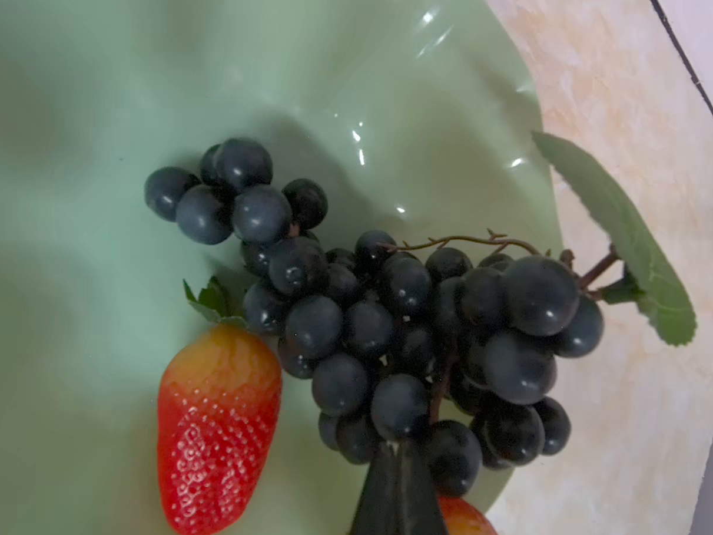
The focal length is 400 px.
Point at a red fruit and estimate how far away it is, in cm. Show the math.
Location: (222, 383)
Edges: (157, 420), (269, 445)
Span in the image = √((269 − 157)² + (445 − 420)²) = 115 px
Physical span ≈ 3.5 cm
Depth = focal length × physical span ÷ span in the image = 400 × 3.5 ÷ 115 = 12.2 cm
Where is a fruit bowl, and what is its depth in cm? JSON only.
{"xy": [69, 39], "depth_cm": 11.0}
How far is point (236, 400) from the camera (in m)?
0.126
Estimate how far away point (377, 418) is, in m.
0.120
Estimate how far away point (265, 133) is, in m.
0.163
